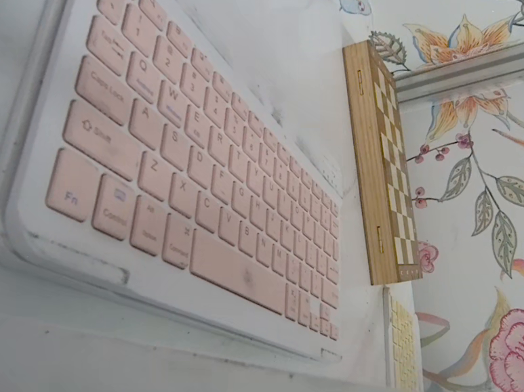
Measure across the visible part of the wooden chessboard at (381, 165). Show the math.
Real span ~ 23.7 cm
Edge pixels: (365, 41), (397, 281)
Apparent span = sqrt((397 - 365)**2 + (281 - 41)**2) = 242 px
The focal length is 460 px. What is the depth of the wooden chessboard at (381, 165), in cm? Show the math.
Depth = focal length * real span / apparent span = 460 * 23.7 / 242 = 45.0 cm
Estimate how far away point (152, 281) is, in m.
0.165
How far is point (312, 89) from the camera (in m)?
0.382
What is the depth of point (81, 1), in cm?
15.4
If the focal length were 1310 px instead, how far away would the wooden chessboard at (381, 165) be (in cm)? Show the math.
Depth = focal length * real span / apparent span = 1310 * 23.7 / 242 = 128.3 cm
